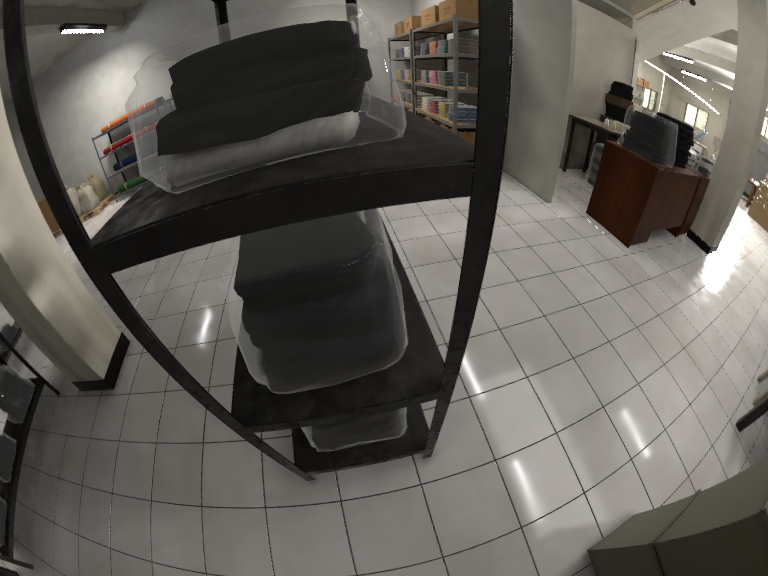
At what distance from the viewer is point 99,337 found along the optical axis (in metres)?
1.175

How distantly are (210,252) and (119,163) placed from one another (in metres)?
4.650

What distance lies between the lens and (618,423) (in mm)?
960

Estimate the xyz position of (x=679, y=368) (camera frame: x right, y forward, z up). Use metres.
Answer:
(1.780, 1.068, -0.485)

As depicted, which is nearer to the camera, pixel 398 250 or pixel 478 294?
pixel 478 294

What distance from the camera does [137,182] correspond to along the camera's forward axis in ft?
13.149

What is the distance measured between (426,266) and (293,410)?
1.432m

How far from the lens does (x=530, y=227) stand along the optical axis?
2.164 meters

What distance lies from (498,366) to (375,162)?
4.148ft

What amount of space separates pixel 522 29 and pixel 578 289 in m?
2.547

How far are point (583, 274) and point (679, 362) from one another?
3.056 feet

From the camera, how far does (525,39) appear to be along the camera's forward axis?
6.140 ft

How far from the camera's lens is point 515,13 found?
1789mm

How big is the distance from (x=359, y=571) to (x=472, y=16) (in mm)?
4135

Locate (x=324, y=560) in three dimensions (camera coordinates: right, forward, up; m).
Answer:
(-0.213, 0.709, -0.975)

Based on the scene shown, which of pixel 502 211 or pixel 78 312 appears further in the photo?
pixel 502 211

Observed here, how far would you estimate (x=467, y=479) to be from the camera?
3.030ft

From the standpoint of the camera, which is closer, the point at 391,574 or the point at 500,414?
the point at 391,574

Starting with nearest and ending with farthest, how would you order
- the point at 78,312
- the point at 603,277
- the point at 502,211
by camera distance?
1. the point at 78,312
2. the point at 603,277
3. the point at 502,211

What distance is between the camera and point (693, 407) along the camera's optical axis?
0.872m

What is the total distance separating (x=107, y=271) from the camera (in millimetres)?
233

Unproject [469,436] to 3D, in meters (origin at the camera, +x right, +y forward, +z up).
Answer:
(0.349, 1.056, -0.607)

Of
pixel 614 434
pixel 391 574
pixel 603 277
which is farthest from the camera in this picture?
pixel 603 277
